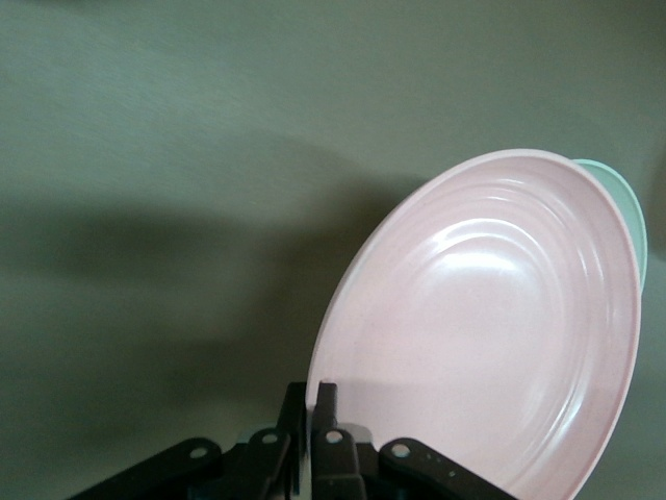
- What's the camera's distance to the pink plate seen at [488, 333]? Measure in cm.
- about 19.9 cm
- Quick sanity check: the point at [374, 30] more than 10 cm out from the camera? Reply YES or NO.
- YES
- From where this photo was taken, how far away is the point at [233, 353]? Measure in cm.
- about 21.7 cm
